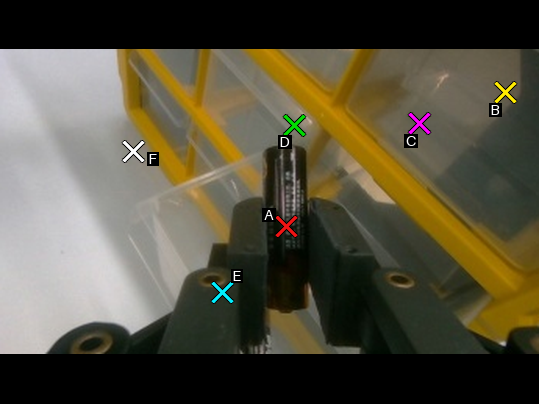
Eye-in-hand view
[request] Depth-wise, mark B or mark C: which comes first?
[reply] mark B
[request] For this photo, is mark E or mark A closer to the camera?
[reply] mark E
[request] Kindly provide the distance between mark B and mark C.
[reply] ~0.035 m
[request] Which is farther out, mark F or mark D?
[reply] mark F
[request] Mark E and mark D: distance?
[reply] ~0.157 m
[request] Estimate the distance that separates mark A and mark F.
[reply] ~0.358 m
